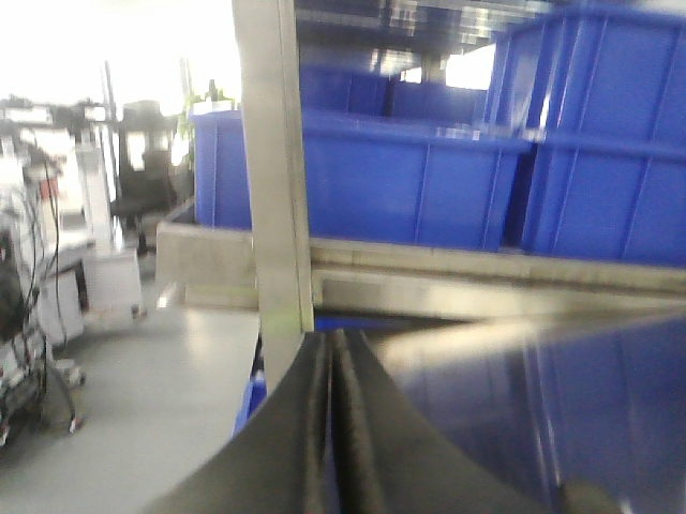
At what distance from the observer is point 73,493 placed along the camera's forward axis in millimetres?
1477

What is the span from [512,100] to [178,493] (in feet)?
2.74

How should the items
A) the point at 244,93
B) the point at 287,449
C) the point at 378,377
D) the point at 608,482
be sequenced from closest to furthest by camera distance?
the point at 287,449 → the point at 378,377 → the point at 608,482 → the point at 244,93

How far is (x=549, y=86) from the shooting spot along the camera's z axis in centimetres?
70.3

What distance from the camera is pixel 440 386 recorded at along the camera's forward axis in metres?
0.50

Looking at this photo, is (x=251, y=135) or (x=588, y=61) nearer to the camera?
(x=251, y=135)

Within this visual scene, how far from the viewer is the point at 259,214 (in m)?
0.60

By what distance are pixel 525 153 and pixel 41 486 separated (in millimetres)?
1573

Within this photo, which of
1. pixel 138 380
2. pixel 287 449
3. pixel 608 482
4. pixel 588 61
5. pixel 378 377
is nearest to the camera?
pixel 287 449

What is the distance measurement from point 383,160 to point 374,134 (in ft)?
0.13

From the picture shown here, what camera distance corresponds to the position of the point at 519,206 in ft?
2.52

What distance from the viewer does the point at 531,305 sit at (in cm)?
64.6

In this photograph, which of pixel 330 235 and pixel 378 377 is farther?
pixel 330 235

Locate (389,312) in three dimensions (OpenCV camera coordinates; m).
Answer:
(0.070, 0.097, 0.647)

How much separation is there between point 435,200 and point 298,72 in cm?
28.8

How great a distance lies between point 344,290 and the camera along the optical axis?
63.5 cm

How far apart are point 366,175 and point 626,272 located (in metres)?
0.36

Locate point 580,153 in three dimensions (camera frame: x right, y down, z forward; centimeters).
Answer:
(32.3, -10.4, 69.5)

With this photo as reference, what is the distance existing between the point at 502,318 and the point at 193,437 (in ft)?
4.44

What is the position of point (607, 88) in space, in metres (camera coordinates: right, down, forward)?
(0.350, -0.185, 0.681)

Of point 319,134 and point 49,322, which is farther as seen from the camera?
point 49,322

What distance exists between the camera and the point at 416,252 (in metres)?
0.67

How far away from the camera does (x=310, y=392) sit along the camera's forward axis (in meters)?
0.09
